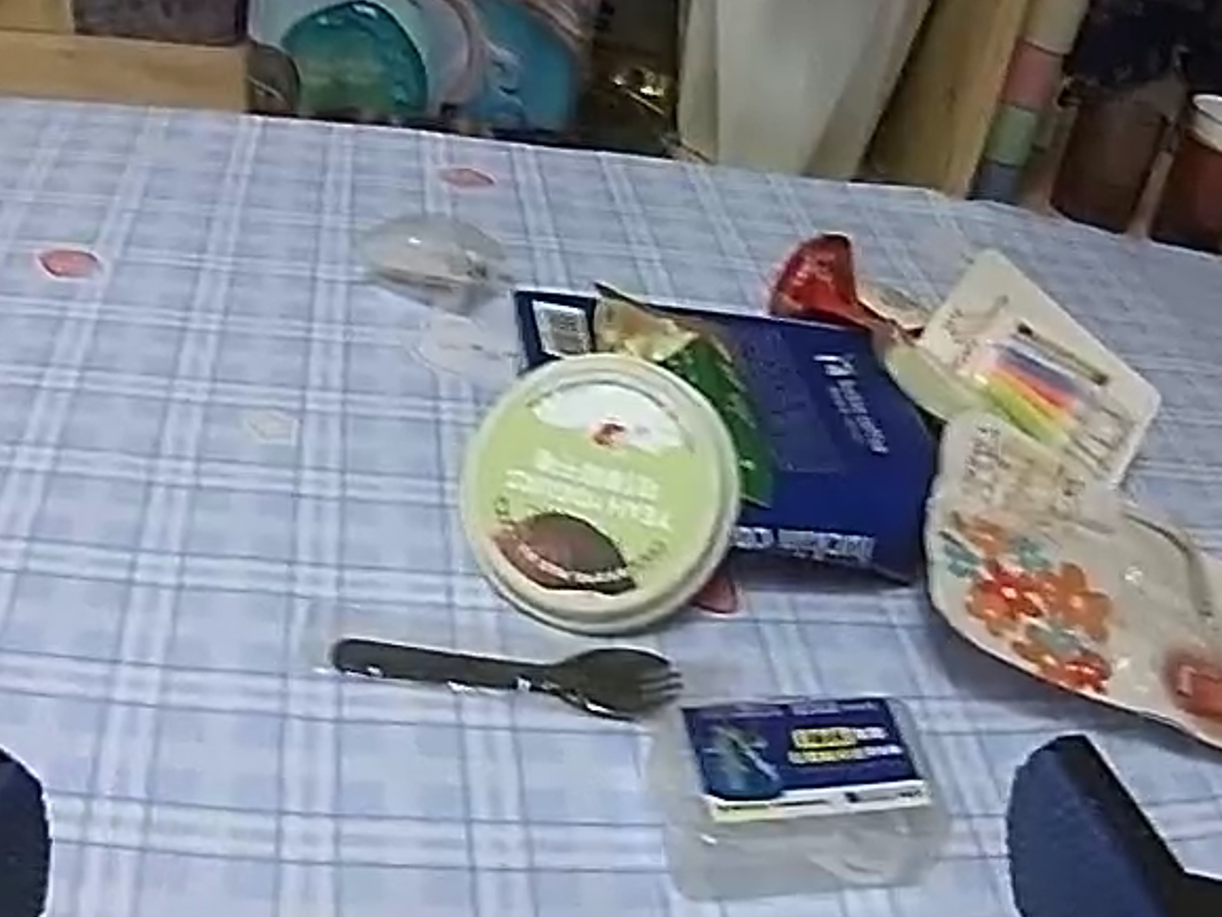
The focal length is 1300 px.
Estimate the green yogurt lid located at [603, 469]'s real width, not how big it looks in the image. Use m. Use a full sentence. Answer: The green yogurt lid located at [603, 469] is roughly 0.087 m across.
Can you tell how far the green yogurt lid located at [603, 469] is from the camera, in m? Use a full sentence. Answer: Seen from the camera, the green yogurt lid located at [603, 469] lies at a depth of 0.403 m.
